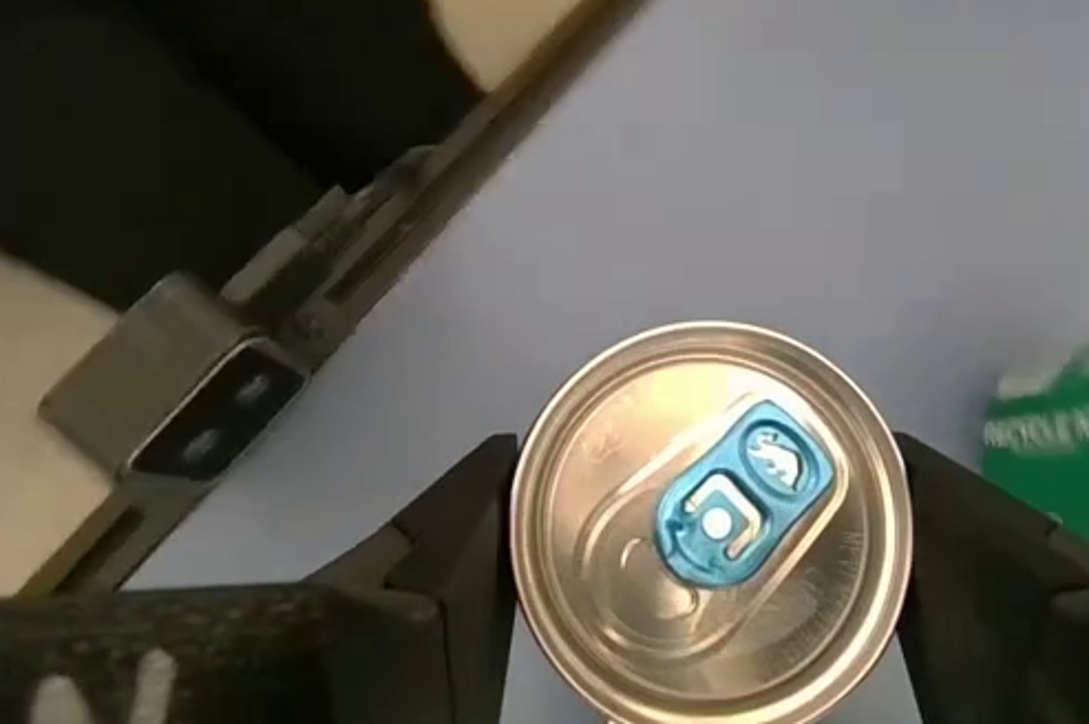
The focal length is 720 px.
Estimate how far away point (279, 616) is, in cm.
4.0
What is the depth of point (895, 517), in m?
0.086
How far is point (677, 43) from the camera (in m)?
0.252
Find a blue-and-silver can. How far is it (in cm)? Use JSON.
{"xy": [712, 497], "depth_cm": 8.3}
